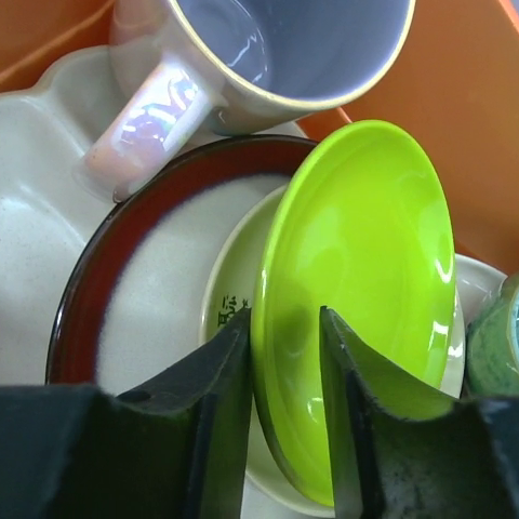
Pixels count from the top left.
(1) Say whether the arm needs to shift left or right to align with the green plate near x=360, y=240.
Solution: right
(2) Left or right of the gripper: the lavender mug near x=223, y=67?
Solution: left
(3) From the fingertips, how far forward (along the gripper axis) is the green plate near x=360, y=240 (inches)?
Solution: 2
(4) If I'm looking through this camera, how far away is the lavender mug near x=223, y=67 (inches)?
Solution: 5
